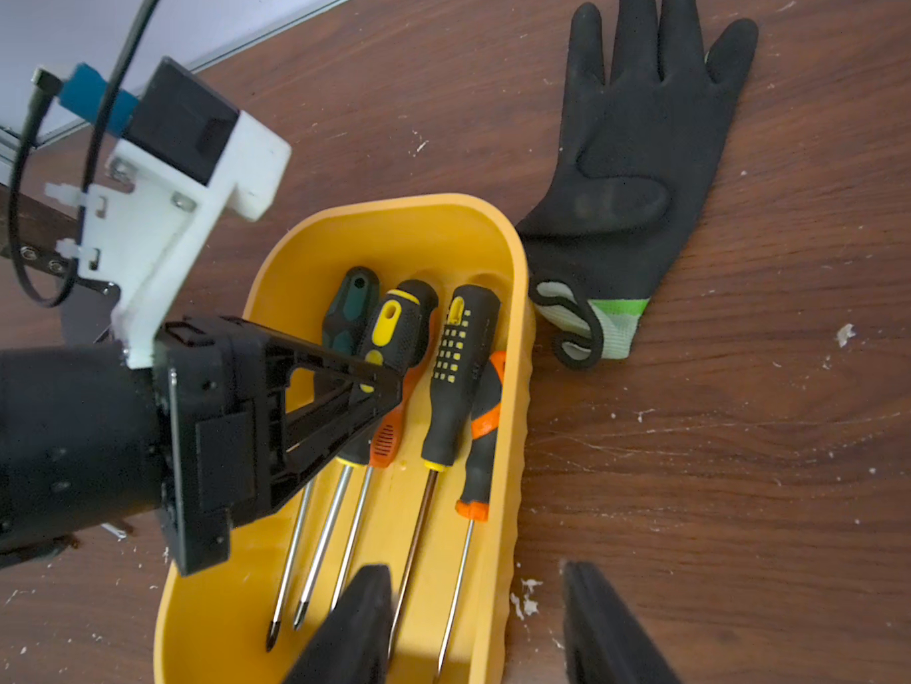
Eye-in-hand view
gripper-frame up/down to the black glove at x=634, y=162 (millimeters) ... 57 up
Up or down in image to aim the fingers at the storage box at x=406, y=225 ... up
forward gap from the fingertips along the tool axis to the storage box at x=406, y=225 (millimeters) ... 182
estimated depth of the black glove at x=634, y=162 (millimeters) ... 251
sideways alignment to the storage box at x=406, y=225 (millimeters) ... 34 left
fingertips to the screwdrivers at x=454, y=363 (millimeters) ... 148
